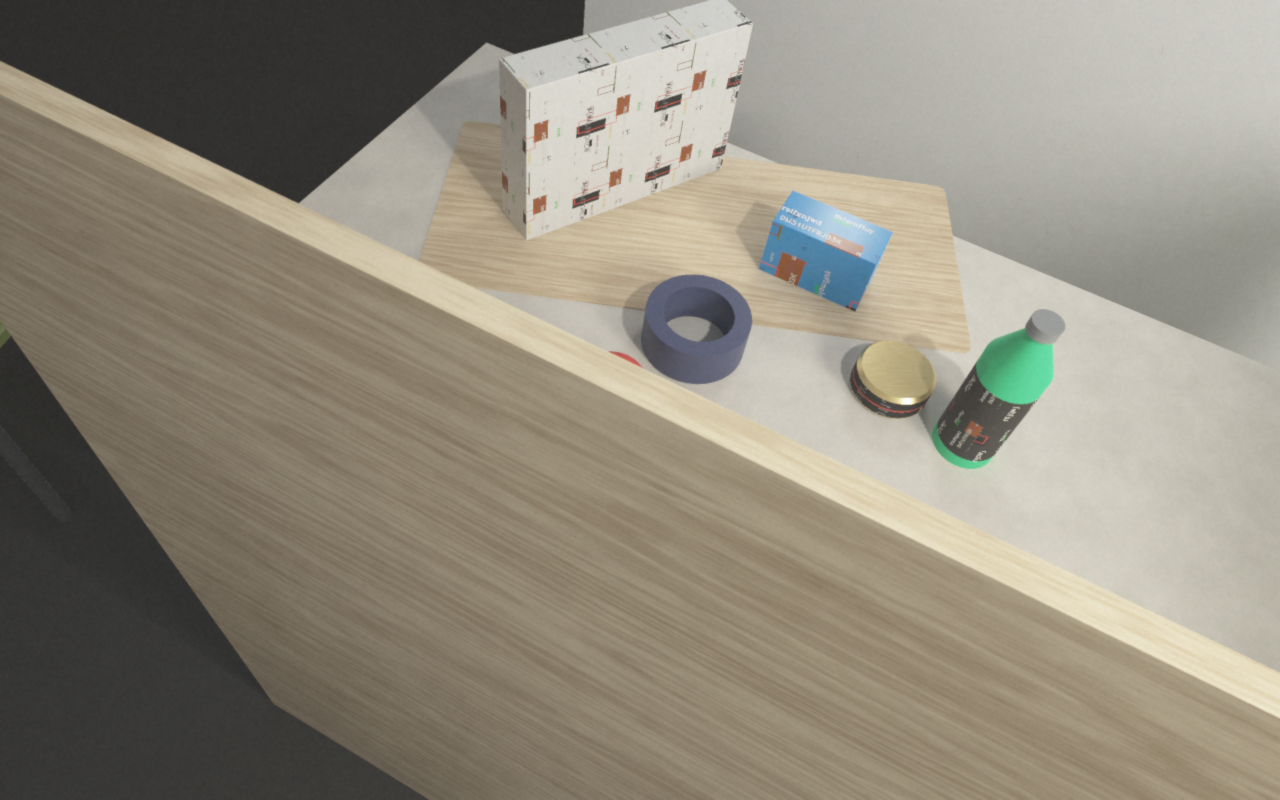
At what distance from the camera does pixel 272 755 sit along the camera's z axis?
1587mm

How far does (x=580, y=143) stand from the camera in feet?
3.26

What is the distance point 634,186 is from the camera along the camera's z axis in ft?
3.61

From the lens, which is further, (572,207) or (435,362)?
(572,207)

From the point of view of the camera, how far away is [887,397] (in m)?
0.94

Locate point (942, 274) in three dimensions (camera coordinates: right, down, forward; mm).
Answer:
(365, -151, 1100)

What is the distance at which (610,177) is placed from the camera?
1.06 m

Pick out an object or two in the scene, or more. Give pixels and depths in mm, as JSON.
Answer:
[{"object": "box", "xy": [824, 250], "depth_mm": 1005}]

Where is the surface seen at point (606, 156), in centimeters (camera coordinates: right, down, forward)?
(-3.8, -27.5, 103.2)

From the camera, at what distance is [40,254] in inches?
24.94

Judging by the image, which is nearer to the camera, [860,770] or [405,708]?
[860,770]

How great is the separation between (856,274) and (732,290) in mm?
143

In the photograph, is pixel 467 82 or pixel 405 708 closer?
pixel 405 708

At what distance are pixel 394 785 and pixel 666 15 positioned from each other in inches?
51.71

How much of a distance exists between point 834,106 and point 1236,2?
0.54 m

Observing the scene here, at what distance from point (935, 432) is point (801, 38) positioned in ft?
2.42

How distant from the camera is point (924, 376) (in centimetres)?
95.9

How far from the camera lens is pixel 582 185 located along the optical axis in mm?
1045
